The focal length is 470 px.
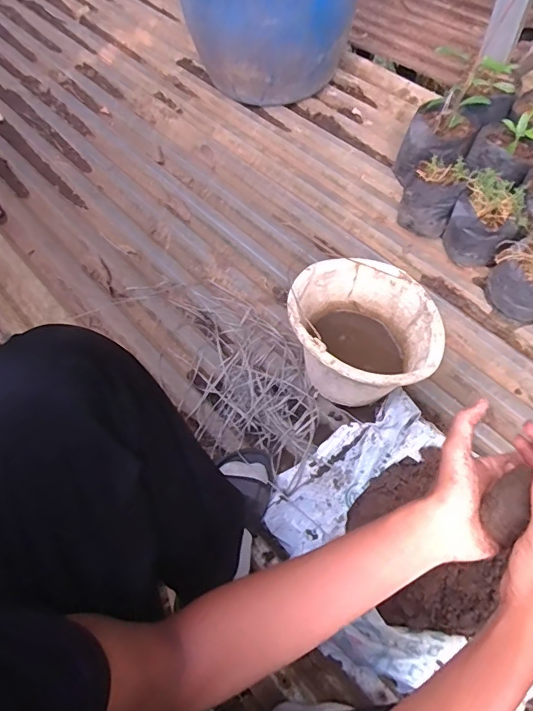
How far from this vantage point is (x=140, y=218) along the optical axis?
1.11 metres

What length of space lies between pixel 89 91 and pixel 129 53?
20.4 cm

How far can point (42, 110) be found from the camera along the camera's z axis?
50.77 inches

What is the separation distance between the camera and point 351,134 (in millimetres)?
1252

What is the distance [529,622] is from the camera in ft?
1.13

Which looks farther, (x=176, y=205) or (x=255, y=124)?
(x=255, y=124)

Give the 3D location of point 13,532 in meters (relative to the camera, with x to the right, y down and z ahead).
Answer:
(-0.186, 0.130, 0.347)

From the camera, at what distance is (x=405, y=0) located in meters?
1.55

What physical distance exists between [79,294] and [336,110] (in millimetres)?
849

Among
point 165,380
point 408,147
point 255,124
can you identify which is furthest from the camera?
point 255,124

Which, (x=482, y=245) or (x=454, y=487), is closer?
(x=454, y=487)

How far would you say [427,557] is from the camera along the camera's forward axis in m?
0.40

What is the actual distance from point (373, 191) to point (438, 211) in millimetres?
214

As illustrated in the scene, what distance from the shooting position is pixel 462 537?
1.289ft

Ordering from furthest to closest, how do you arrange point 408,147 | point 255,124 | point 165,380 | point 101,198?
1. point 255,124
2. point 101,198
3. point 408,147
4. point 165,380

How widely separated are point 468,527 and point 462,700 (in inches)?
4.76

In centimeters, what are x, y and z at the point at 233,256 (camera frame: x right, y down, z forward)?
(-7.3, -22.0, 104.4)

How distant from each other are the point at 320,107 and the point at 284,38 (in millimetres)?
232

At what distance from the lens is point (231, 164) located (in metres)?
1.19

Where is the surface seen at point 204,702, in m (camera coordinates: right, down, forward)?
(-0.049, 0.273, 0.371)

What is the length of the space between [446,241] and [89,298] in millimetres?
764

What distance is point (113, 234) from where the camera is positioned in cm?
107.9
